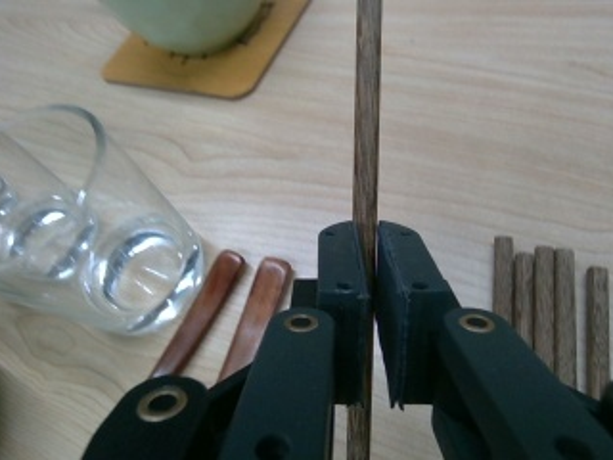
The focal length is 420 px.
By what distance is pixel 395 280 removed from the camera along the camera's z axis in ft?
0.264

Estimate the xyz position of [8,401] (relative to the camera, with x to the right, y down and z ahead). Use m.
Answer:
(-0.144, 0.083, 0.209)

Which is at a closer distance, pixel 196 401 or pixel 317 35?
pixel 196 401

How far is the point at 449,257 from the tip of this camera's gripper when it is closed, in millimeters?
83

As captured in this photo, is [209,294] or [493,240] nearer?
[493,240]

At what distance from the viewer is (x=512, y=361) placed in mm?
59

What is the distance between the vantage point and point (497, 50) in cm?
22.9

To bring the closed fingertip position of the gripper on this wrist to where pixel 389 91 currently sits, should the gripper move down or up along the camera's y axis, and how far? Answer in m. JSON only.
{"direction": "up", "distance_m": 0.087}

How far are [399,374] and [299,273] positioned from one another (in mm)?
120

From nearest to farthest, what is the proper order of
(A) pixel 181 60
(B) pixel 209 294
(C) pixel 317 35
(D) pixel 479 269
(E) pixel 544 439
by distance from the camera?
(E) pixel 544 439 → (D) pixel 479 269 → (B) pixel 209 294 → (C) pixel 317 35 → (A) pixel 181 60

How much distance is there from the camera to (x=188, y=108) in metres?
0.279

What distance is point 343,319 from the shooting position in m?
0.077

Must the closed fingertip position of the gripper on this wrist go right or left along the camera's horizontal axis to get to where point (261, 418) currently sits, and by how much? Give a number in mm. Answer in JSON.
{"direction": "left", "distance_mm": 21}

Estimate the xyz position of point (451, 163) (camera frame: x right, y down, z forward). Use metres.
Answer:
(0.072, -0.033, 0.202)

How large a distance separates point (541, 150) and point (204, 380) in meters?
0.188

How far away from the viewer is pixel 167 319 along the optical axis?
0.668 feet

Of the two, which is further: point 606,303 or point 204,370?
point 204,370

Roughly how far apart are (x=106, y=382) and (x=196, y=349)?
0.153 ft

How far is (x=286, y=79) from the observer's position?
10.49 inches

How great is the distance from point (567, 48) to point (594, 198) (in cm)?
9.6

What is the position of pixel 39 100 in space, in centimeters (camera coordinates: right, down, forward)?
(-20.8, -10.1, 33.5)

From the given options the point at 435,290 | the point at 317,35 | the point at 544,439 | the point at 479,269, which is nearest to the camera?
the point at 544,439

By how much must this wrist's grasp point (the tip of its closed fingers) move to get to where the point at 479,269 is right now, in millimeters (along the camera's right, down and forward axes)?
(59, 10, 61)

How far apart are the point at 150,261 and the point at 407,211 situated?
13.1cm

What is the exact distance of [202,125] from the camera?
0.876 feet

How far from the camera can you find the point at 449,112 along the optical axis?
217 millimetres

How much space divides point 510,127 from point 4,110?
14.59 inches
